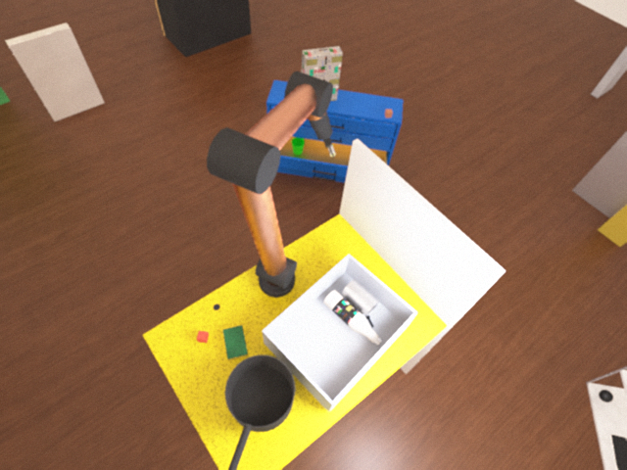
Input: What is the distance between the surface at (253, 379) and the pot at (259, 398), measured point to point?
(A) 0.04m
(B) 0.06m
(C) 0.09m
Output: (B) 0.06m
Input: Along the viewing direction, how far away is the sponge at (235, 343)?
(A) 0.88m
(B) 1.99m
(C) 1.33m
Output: (C) 1.33m
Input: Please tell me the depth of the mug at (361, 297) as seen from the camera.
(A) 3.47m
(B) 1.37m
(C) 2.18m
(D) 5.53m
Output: (B) 1.37m
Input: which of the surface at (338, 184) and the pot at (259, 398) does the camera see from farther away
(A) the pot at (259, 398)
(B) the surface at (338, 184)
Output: (B) the surface at (338, 184)
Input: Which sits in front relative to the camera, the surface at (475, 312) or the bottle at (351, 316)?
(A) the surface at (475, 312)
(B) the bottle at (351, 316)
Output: (B) the bottle at (351, 316)
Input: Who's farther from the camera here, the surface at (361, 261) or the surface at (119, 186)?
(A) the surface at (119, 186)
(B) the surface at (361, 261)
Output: (A) the surface at (119, 186)
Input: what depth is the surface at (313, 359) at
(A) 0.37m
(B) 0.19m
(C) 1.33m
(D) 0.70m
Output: (C) 1.33m
